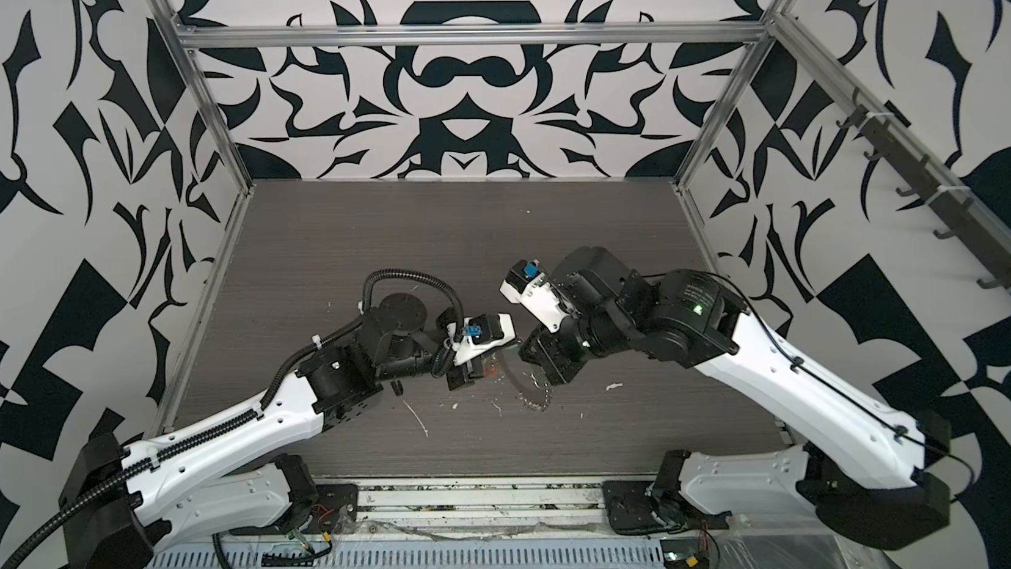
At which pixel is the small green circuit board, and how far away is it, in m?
(679, 557), 0.729 m
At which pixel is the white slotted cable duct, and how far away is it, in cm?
(546, 554), 72.1 cm
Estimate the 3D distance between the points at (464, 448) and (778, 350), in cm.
55.7
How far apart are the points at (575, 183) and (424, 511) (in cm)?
84.0
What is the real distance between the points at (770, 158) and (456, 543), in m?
0.950
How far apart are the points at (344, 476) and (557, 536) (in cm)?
36.2
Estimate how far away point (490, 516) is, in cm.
74.9
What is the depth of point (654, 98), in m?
1.090
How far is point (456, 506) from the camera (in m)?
0.766
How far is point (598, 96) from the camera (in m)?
1.091
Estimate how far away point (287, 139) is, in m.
1.166
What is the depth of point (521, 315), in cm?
57.1
